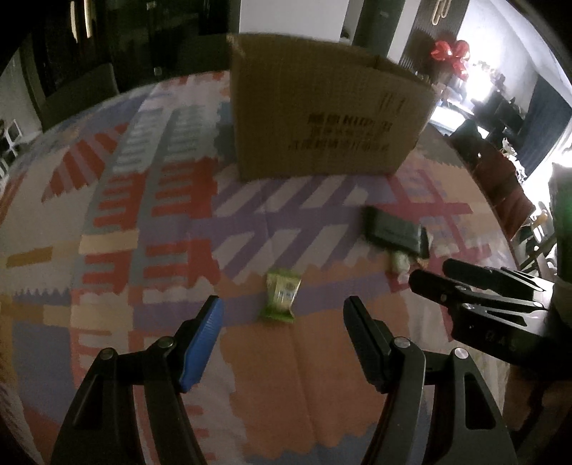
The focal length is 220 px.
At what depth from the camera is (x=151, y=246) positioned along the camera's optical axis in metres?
0.200

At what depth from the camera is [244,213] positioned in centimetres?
23.1

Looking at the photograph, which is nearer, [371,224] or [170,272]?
[170,272]

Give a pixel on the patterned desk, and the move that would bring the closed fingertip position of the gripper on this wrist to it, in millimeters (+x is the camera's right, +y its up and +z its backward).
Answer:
(107,222), offset (-216, 61, -75)

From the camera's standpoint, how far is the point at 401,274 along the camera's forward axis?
0.676ft

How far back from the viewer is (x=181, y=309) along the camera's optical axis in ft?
0.577

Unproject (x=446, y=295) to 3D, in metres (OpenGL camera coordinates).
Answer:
(0.105, -0.034, -0.110)

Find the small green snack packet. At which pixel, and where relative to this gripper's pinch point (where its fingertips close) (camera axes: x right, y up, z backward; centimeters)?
[281,293], offset (-0.2, -0.8, -5.3)

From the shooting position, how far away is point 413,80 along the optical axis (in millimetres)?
195

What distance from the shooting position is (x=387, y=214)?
0.789 feet

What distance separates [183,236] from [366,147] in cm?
23.1

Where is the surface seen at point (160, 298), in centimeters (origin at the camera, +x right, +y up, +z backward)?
(-11.4, -5.1, -17.8)

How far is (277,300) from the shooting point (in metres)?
0.179

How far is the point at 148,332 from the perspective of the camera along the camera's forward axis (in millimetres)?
161

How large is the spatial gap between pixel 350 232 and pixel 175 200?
20.2 centimetres

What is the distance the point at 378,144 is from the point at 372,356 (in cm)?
24.0

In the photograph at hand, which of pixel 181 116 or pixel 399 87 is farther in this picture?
pixel 181 116

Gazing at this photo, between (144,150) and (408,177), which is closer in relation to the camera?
(144,150)
